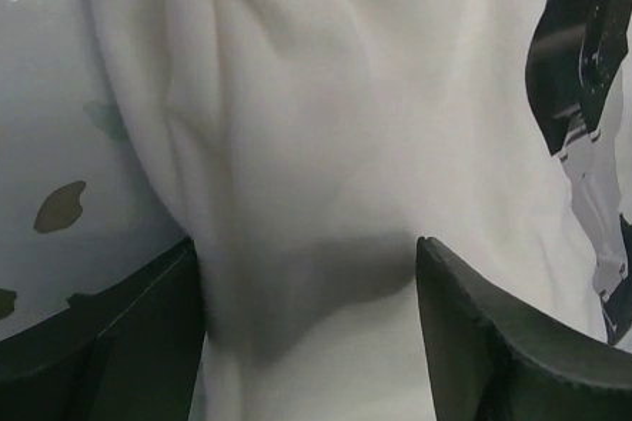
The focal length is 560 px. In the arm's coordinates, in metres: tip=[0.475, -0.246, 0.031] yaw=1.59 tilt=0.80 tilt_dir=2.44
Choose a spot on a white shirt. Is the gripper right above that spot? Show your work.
White shirt: pixel (334, 63)
Where the gripper would land: (312, 244)
Offset right in the image ≈ -0.001 m
Offset up in the image ≈ 0.049 m
Image right, in the arm's axes = (cos(yaw), sin(yaw)) = (cos(1.59), sin(1.59)) = (-0.019, 1.000)
Image up, in the arm's axes = (-sin(yaw), cos(yaw)) = (-1.000, -0.019)
Move = offset right · image right + offset up · image up = -0.001 · (-0.019, 1.000) + 0.049 · (-1.000, -0.019) = (-0.049, -0.002) m
Goal = tip + move = (0.475, -0.246) + (-0.049, -0.002) = (0.426, -0.248) m
Distance to move = √((-0.049)² + (-0.002)²) = 0.049 m
Lined up (within 0.02 m)? 0.049 ≥ 0.02, so no
